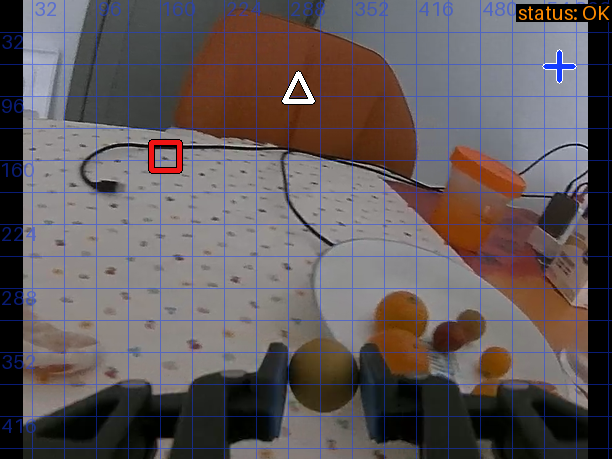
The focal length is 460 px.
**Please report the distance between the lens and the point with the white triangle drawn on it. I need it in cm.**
Roughly 80.0 cm from the viewpoint.

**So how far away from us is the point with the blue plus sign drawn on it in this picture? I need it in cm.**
Close to 86.6 cm.

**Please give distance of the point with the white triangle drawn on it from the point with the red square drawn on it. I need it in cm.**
40.6 cm

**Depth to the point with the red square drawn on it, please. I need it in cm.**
Somewhere near 46.1 cm.

